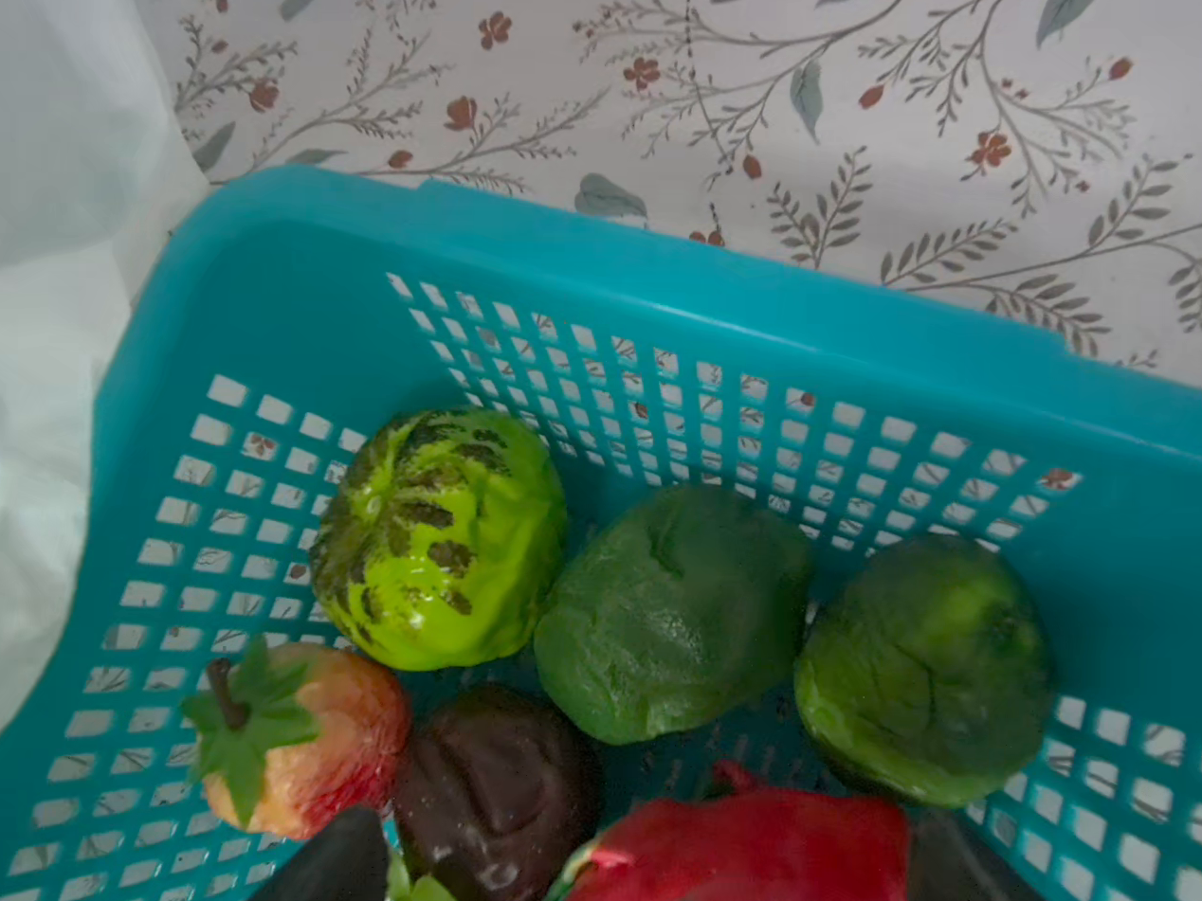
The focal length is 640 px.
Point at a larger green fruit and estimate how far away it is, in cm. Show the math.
Pixel: (437, 551)
Edge pixels: (337, 494), (551, 583)
Size in pixels = √((551 - 337)² + (583 - 494)²) = 232 px
Real size ≈ 6.5 cm
Depth = focal length × real size / size in pixels = 640 × 6.5 / 232 = 17.9 cm
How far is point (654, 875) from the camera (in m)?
0.144
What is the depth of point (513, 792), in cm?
17.1
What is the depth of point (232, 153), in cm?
30.7
